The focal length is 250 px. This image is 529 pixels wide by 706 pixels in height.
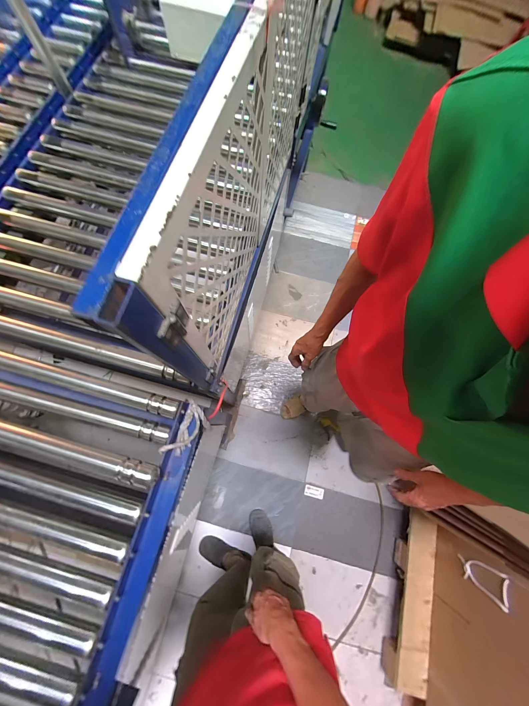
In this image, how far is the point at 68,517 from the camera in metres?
0.55

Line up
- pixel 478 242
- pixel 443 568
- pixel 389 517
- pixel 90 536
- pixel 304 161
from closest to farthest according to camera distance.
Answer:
pixel 478 242, pixel 90 536, pixel 443 568, pixel 389 517, pixel 304 161

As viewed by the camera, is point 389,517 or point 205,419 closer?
point 205,419

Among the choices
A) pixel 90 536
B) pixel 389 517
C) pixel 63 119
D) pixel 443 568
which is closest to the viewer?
pixel 90 536

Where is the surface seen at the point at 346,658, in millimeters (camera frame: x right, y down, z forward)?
(360, 1334, 1078)

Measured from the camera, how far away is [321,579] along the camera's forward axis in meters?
1.16

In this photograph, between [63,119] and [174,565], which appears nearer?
[63,119]

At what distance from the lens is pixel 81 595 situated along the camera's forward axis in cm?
51.6

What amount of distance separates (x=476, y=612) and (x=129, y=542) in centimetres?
121.7

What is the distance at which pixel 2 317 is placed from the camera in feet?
2.19

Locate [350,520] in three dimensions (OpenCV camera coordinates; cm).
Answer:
(43.1, 83.8, 123.1)

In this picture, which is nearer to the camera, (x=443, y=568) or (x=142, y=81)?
(x=142, y=81)

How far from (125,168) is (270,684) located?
1342 millimetres

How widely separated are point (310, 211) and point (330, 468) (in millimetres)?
1678

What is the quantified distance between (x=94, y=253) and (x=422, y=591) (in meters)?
1.86

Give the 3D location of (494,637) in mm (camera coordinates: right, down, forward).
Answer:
(761, 939, 815)

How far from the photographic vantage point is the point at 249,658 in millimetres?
475

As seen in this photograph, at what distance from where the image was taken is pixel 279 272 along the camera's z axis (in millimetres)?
1609

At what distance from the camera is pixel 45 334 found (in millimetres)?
666

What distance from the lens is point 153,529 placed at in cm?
57.5

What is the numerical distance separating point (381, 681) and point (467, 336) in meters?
1.72

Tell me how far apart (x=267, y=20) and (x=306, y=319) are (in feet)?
4.19

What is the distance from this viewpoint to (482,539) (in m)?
0.76
